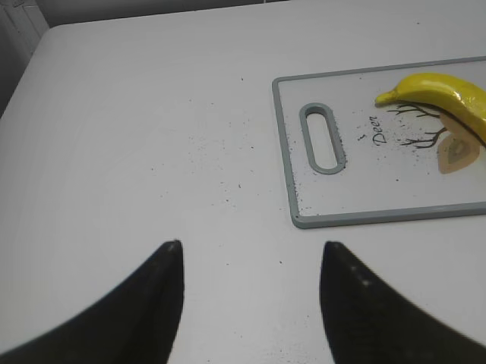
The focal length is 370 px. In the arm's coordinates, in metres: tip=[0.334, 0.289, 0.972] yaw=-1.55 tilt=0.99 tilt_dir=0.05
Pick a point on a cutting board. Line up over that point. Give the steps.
Cutting board: at (357, 168)
Where the gripper would land: below the picture
Gap right in the picture ≈ 0.108 m
Gap up in the picture ≈ 0.195 m
Picture right, in the arm's axes = (cos(yaw), sin(yaw)) = (cos(-1.55), sin(-1.55)) = (0.021, -1.000)
Picture up, in the arm's axes = (-sin(yaw), cos(yaw)) = (1.000, 0.021)
Move = gap right × picture right + gap up × picture up = 0.108 × (0.021, -1.000) + 0.195 × (1.000, 0.021) = (0.197, -0.104) m
New position = tip + move = (0.334, 0.289) + (0.197, -0.104) = (0.531, 0.185) m
Length of the move = √(0.197² + (-0.104)²) = 0.223 m
Lined up to begin with (within 0.02 m)? 0.223 ≥ 0.02, so no
